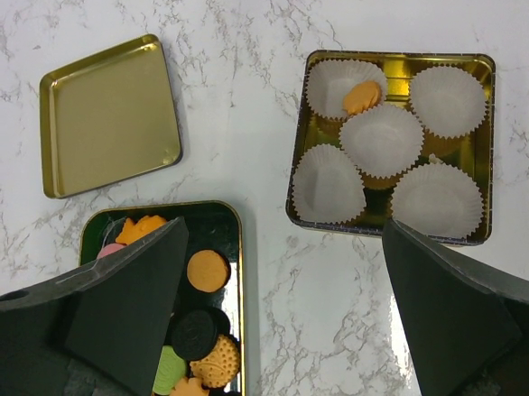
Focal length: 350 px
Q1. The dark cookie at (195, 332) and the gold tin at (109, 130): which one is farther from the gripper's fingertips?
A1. gold tin

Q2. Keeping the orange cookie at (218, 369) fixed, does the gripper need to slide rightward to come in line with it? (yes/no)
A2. No.

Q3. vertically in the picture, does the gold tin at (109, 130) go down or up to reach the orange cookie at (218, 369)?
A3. down

